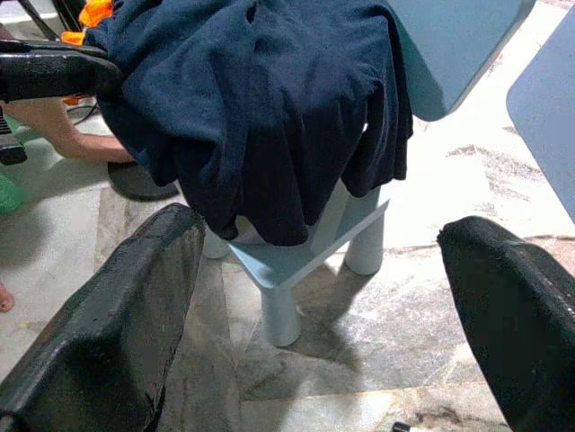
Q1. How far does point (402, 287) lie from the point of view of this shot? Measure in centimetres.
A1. Looks like 81.5 cm.

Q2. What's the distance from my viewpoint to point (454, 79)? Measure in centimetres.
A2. Estimated at 41.4 cm.

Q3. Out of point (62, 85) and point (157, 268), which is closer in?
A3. Closer: point (157, 268)

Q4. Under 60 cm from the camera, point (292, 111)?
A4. yes

